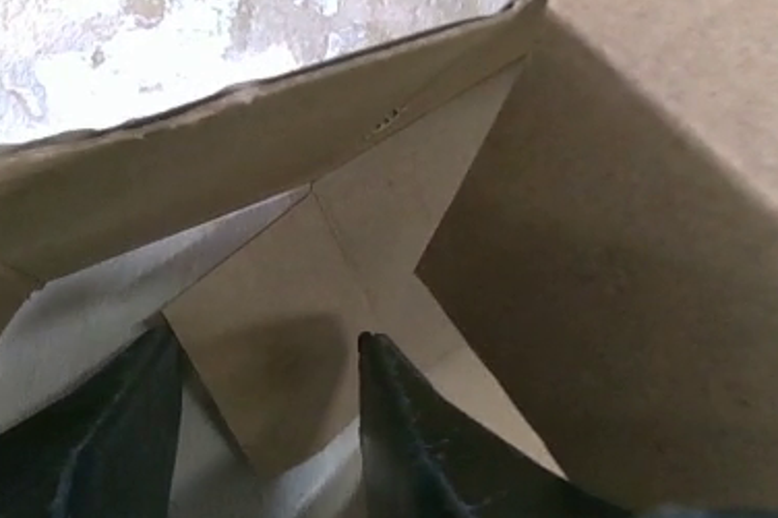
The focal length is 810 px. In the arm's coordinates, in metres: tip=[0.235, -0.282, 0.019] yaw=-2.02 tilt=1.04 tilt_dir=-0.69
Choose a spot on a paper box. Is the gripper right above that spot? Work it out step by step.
Paper box: at (665, 191)
Going straight down, the gripper lands at: (256, 351)
Offset right in the picture ≈ 0.002 m
Offset up in the picture ≈ 0.014 m
Picture right, in the arm's axes = (cos(yaw), sin(yaw)) = (cos(-2.02), sin(-2.02)) = (-0.434, -0.901)
Picture up, in the arm's axes = (-sin(yaw), cos(yaw)) = (0.901, -0.434)
Move = offset right · picture right + offset up · picture up = 0.002 · (-0.434, -0.901) + 0.014 · (0.901, -0.434) = (0.012, -0.008) m
Goal = tip + move = (0.235, -0.282) + (0.012, -0.008) = (0.247, -0.290) m
Length of the move = √(0.012² + (-0.008)²) = 0.014 m
Lined up (within 0.02 m)? 0.014 < 0.02, so yes
